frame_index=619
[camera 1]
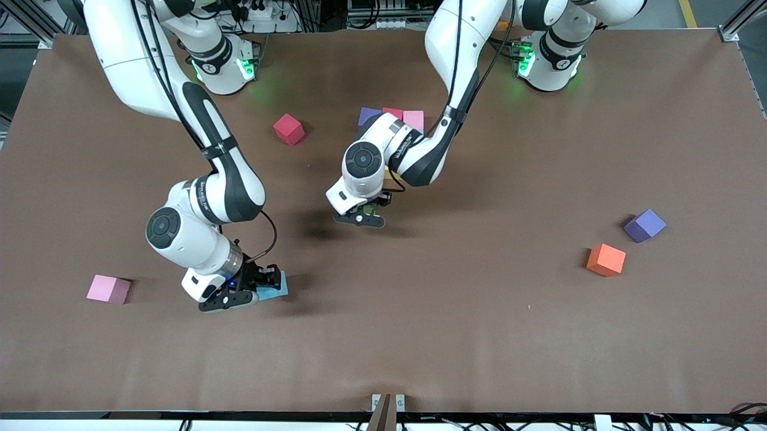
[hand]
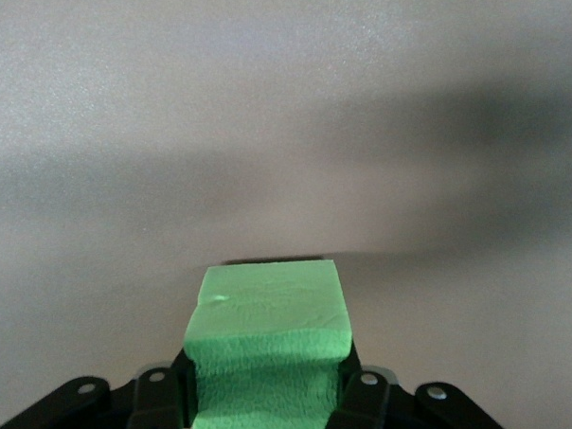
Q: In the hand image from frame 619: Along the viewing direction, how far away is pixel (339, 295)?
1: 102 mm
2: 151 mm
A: 2
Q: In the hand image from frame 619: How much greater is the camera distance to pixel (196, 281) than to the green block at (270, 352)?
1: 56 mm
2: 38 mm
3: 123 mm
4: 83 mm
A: 1
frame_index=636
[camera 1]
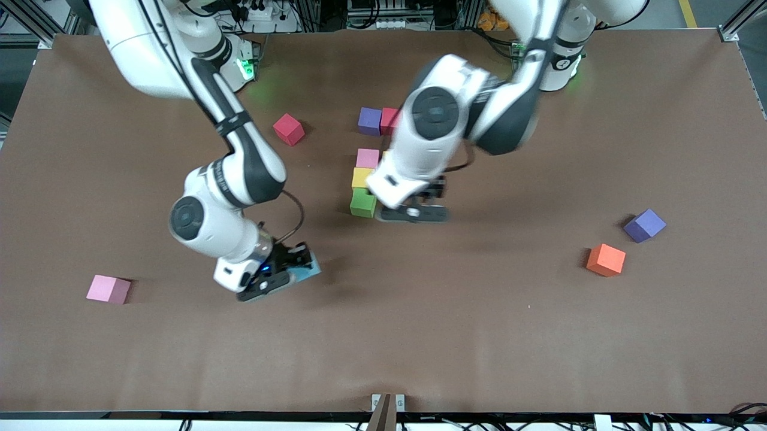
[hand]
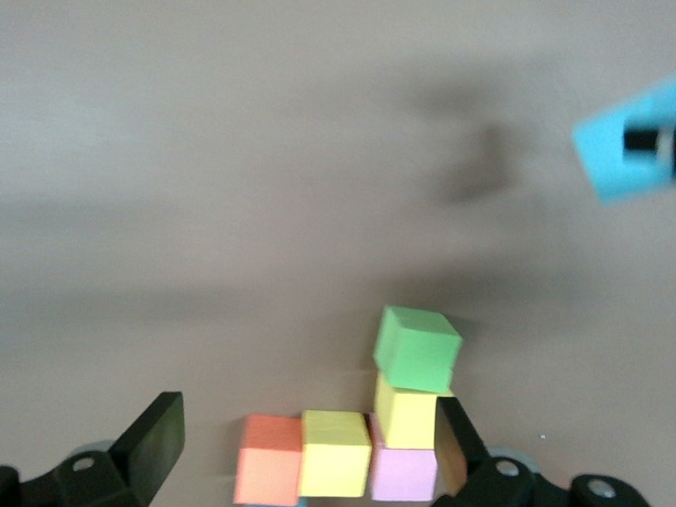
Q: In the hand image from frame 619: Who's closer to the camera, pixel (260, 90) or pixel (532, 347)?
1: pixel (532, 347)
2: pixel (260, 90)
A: 2
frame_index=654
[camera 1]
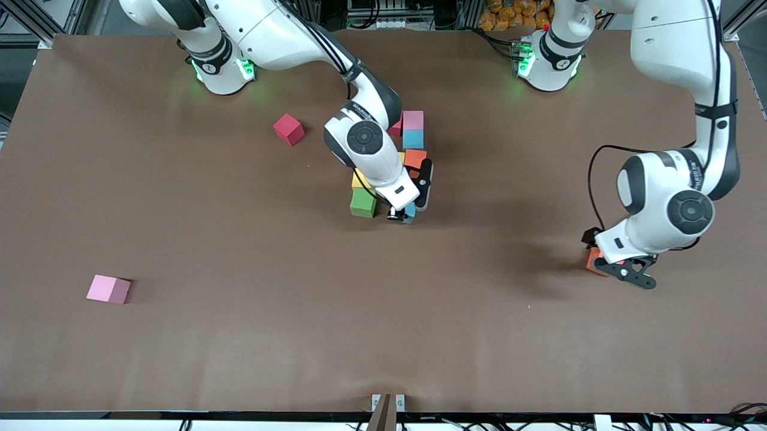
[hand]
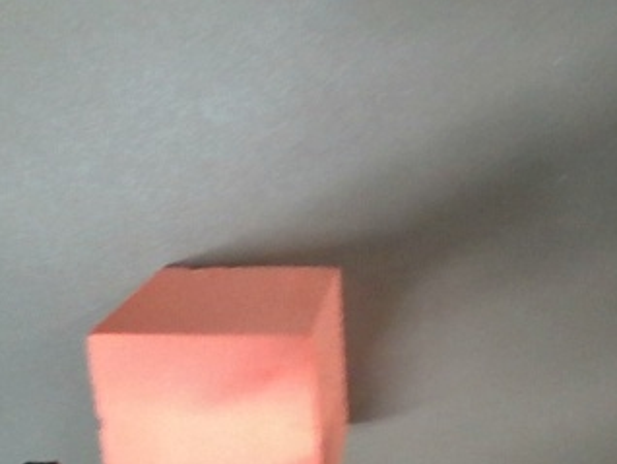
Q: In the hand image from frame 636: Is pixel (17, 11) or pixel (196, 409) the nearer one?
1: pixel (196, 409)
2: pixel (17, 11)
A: 2
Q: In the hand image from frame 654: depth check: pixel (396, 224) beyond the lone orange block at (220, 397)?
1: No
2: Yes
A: 2
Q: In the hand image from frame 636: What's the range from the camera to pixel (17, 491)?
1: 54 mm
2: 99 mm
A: 2
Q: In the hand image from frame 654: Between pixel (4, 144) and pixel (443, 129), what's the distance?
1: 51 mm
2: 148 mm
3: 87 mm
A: 2
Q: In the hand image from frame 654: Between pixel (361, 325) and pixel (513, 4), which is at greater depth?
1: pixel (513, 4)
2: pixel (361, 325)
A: 2
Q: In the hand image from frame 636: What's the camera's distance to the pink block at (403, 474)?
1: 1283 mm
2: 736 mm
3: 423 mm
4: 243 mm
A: 3
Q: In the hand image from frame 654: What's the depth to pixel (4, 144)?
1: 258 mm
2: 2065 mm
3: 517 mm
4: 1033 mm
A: 1
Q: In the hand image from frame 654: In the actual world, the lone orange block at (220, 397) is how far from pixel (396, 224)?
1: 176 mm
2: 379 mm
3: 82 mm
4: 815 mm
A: 3
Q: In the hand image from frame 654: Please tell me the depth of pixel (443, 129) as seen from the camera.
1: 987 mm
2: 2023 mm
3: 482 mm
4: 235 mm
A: 4
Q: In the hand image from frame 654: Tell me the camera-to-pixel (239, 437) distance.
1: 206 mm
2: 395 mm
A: 1
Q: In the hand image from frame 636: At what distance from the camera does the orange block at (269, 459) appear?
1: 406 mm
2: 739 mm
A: 1
